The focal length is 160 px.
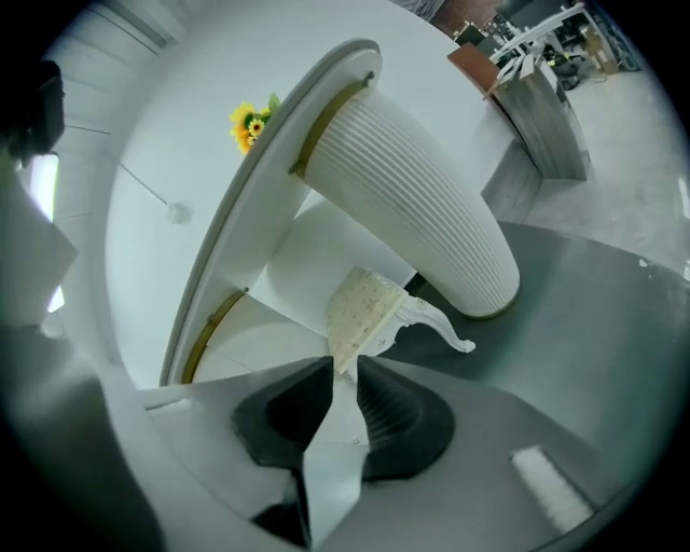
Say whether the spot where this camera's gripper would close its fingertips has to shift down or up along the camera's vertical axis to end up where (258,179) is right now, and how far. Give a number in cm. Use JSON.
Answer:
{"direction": "up", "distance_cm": 19.5}

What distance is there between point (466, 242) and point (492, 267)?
132 mm

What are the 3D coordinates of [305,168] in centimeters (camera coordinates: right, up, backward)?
(-7.8, 21.9, -29.0)

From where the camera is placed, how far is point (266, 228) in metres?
0.40

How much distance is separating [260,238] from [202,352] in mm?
325

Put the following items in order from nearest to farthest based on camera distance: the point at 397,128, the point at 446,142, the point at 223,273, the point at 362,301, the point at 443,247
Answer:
the point at 397,128 < the point at 223,273 < the point at 443,247 < the point at 362,301 < the point at 446,142

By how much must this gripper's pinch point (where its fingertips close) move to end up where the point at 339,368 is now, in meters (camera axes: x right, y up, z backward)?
(-0.005, -0.169, -0.260)

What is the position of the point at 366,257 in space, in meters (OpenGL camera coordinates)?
(0.103, 0.094, -0.760)

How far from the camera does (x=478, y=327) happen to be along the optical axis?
1.530 ft

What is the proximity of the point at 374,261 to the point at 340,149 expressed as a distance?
57.5 cm

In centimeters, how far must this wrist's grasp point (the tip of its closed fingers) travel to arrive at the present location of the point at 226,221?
23.8

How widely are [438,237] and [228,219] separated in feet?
1.30

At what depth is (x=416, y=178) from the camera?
260 mm

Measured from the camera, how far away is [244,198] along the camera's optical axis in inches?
8.02

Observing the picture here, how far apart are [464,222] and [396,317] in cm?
26.0

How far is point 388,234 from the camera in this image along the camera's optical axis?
377 mm

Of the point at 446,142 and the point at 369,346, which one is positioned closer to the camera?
the point at 369,346

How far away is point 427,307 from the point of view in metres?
0.35

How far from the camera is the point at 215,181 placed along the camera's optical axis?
575 millimetres

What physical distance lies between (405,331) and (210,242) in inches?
32.73

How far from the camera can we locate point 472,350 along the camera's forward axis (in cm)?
44.3

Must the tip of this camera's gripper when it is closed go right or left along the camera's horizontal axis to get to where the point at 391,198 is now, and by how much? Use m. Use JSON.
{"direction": "right", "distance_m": 0.098}

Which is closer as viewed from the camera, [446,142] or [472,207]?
[472,207]

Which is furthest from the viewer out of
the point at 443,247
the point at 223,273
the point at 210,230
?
the point at 443,247

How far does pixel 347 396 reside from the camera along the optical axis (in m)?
0.46

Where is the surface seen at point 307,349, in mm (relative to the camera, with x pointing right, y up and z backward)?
(-117, -234, -492)

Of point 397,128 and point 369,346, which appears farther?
point 369,346
